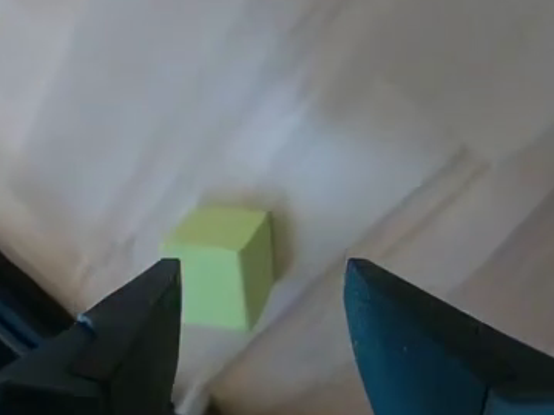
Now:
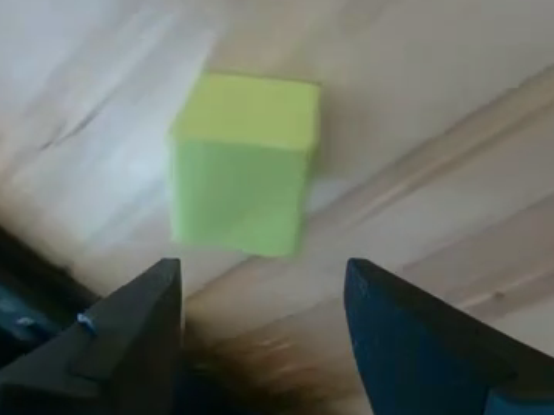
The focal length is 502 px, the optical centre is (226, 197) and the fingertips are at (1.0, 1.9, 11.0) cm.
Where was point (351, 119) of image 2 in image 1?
[293, 235]
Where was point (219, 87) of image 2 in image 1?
[206, 214]
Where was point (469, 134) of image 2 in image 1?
[377, 243]
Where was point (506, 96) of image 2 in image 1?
[393, 213]
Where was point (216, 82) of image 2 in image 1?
[205, 212]
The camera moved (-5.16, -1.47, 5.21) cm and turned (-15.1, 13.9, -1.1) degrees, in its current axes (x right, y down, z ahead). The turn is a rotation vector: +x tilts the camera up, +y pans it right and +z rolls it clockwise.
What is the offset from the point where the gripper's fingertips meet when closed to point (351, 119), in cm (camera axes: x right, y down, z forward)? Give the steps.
In image 1: (293, 235)
Lens distortion: small
Corrected for the turn = (293, 235) rotated by (15.1, -13.9, 1.1) degrees = (171, 101)
Shift in x = 171 - 351 = -180 px
Pixels from centre = 171 - 226 = -55 px
Depth = (focal length * move right - pixels from centre * move ahead) / shift = (502 * (-5.16) - (-55) * 5.21) / (-180) = (-2590.32 - (-286.55)) / (-180) = -2303.77 / (-180) = 12.8 cm
Right of the camera = (x - centre x) * depth / focal length = (351 - 226) * 12.8 / 502 = 3.2 cm
Down from the camera = (y - centre y) * depth / focal length = (119 - 197) * 12.8 / 502 = -2.0 cm
Offset = (right, down, depth) - fingertips = (3.2, -2.0, 12.8) - (1.0, 1.9, 11.0) = (2.2, -3.9, 1.8) cm
Between the fingers? no
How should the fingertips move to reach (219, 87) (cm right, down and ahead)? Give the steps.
In image 1: (206, 214)
Lens distortion: small
Corrected for the turn = (206, 214) rotated by (15.1, -13.9, 1.1) degrees = (78, 75)
Shift in x = 78 - 219 = -141 px
Pixels from centre = 78 - 226 = -148 px
Depth = (focal length * move right - pixels from centre * move ahead) / shift = (502 * (-5.16) - (-148) * 5.21) / (-141) = (-2590.32 - (-771.08)) / (-141) = -1819.24 / (-141) = 12.9 cm
Right of the camera = (x - centre x) * depth / focal length = (219 - 226) * 12.9 / 502 = -0.2 cm
Down from the camera = (y - centre y) * depth / focal length = (87 - 197) * 12.9 / 502 = -2.8 cm
Offset = (right, down, depth) - fingertips = (-0.2, -2.8, 12.9) - (1.0, 1.9, 11.0) = (-1.2, -4.7, 1.9) cm
Between the fingers? no
